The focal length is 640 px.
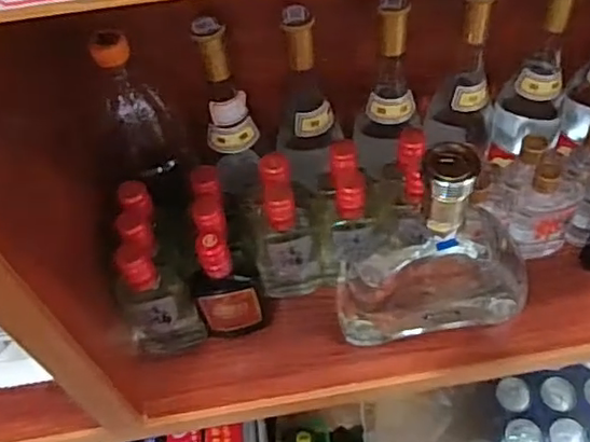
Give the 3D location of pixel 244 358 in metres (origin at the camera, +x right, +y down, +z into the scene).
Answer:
(-0.052, 0.142, 0.671)

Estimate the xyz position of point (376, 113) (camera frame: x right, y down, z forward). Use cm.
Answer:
(7.9, -10.4, 61.9)

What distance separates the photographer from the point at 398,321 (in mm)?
635

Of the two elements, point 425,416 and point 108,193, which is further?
point 425,416

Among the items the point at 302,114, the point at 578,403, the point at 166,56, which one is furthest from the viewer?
the point at 578,403

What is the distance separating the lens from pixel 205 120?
0.608 m

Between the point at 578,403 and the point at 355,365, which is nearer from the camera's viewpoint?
the point at 355,365

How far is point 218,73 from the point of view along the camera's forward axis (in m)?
0.565

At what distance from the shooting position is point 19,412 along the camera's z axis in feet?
2.167

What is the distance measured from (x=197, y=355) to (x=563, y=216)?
404 mm

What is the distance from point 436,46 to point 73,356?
437mm

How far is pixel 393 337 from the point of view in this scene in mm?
662

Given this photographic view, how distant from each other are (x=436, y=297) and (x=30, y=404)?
0.417m

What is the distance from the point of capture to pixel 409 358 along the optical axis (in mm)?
660

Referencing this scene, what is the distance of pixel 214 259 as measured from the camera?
559 mm

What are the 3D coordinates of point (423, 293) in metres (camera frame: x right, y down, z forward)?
(0.121, 0.069, 0.603)

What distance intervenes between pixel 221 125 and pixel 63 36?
162 millimetres

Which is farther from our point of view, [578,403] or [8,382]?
[578,403]

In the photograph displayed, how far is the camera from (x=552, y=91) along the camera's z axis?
0.623 meters

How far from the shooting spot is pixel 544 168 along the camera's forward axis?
61.0cm

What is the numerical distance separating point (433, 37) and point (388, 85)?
77mm

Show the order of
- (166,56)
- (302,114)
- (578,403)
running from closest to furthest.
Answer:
(166,56) → (302,114) → (578,403)

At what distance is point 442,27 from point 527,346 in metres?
0.337
